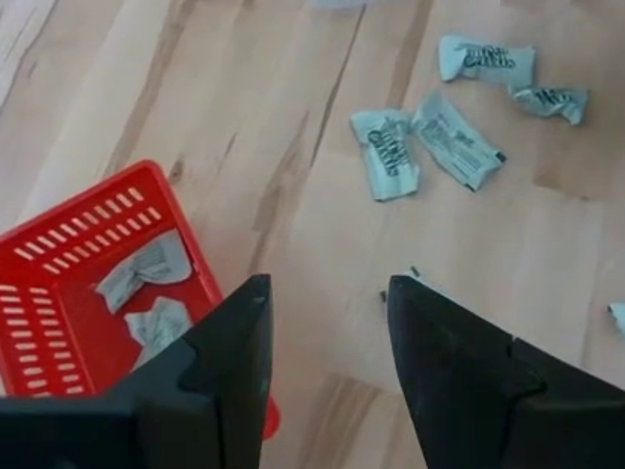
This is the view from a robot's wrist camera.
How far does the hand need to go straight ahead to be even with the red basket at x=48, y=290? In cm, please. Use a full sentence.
The red basket at x=48, y=290 lies ahead of the gripper tips, along the gripper axis, by 16.5 centimeters.

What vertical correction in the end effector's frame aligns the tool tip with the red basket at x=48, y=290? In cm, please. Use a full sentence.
The TCP, moving up or down in the end effector's frame to center on the red basket at x=48, y=290, needs to go 9.1 centimeters down.

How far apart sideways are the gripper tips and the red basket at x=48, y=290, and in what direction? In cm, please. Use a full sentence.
Centering the tool tip on the red basket at x=48, y=290 calls for a sideways translation of 15.6 centimeters to the left.

